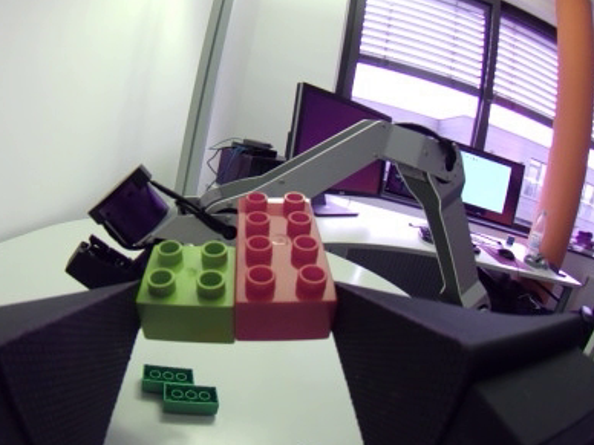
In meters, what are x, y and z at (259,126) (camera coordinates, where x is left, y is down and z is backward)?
(0.237, -0.633, -2.221)

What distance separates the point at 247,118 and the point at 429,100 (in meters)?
1.31

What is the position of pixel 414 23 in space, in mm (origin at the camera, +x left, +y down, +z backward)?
(-909, -1384, -2114)

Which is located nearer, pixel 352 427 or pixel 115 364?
pixel 115 364

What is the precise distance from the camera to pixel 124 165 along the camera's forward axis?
101.3 cm

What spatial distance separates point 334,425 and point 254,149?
50.48 inches

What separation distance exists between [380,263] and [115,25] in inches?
52.71

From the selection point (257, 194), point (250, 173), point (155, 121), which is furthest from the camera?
point (250, 173)

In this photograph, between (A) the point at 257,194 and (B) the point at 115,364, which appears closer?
(B) the point at 115,364

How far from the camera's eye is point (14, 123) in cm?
52.7

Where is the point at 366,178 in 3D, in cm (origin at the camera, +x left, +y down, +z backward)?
(-34.2, -20.9, -166.1)

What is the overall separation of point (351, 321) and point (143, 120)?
1149mm

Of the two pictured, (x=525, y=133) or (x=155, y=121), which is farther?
(x=525, y=133)

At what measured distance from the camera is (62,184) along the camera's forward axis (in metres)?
0.74

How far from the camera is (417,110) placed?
229.3cm

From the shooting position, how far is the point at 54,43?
564mm

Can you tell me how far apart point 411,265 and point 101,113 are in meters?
1.35

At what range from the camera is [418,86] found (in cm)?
224.8

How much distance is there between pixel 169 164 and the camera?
4.358 feet

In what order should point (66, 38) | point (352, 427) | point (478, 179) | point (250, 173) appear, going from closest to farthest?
point (352, 427) → point (66, 38) → point (250, 173) → point (478, 179)

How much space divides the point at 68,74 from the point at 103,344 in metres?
0.84

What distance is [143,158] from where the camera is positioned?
1.12 metres

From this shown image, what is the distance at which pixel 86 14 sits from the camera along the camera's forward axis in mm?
627
